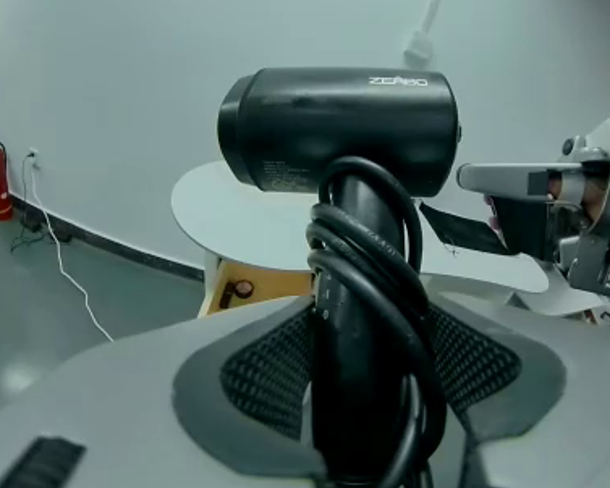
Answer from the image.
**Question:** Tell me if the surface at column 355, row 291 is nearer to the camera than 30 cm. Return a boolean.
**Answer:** True

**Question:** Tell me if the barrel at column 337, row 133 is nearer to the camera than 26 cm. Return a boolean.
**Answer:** True

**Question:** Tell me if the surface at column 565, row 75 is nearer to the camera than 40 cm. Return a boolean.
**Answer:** False

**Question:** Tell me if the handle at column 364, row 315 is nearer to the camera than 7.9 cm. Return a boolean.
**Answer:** False

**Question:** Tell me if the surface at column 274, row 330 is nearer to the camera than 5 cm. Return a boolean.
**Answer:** False

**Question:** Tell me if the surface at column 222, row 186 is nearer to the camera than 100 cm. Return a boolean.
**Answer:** True

